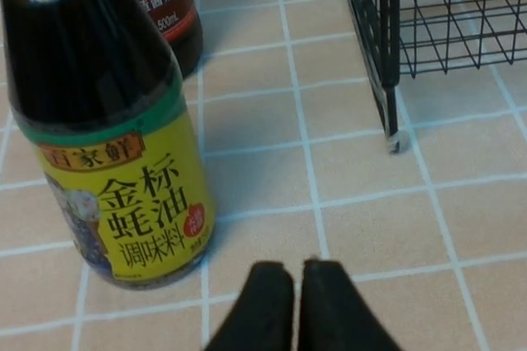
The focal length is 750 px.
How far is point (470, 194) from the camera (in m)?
0.30
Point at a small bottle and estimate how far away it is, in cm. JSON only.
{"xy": [103, 95], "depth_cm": 22.1}
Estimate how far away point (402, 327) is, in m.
0.26
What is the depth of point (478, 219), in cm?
29.1
